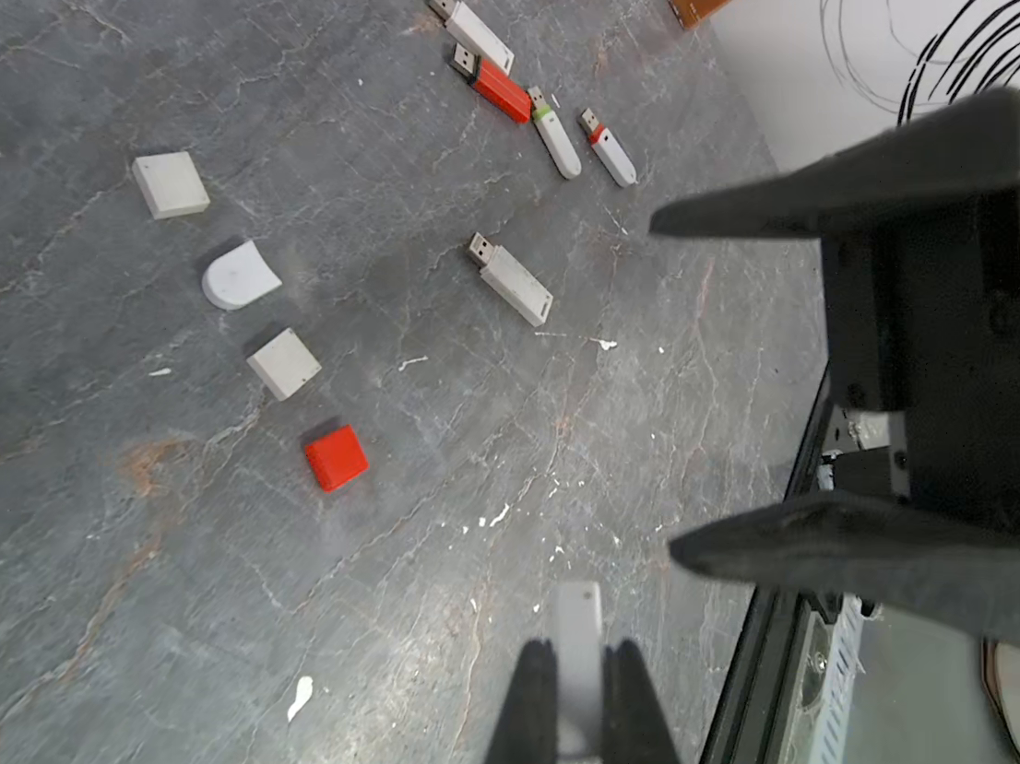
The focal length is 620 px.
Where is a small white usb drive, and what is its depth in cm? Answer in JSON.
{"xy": [577, 605], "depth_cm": 10.0}
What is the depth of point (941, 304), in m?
0.164
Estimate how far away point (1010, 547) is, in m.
0.131
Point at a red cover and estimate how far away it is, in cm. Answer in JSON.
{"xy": [336, 458], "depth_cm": 21.8}
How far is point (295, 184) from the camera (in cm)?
24.4
